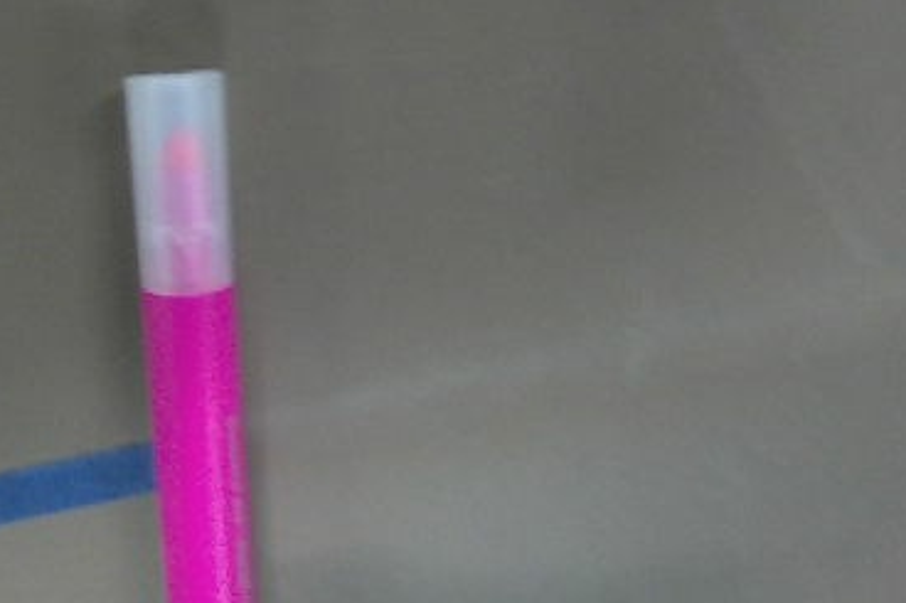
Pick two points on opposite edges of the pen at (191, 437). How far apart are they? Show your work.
True size ≈ 1.8 cm
Opposite edges: (150, 440), (244, 434)
Size in the image = √((244 − 150)² + (440 − 434)²) = 94 px
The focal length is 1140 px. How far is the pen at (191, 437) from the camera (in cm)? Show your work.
Distance = focal length × true size / size in the image = 1140 × 1.8 / 94 = 21.8 cm
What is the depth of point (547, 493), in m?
0.226
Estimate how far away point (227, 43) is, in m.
0.208
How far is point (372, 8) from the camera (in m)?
0.205
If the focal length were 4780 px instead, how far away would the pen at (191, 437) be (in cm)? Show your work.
Distance = focal length × true size / size in the image = 4780 × 1.8 / 94 = 91.5 cm
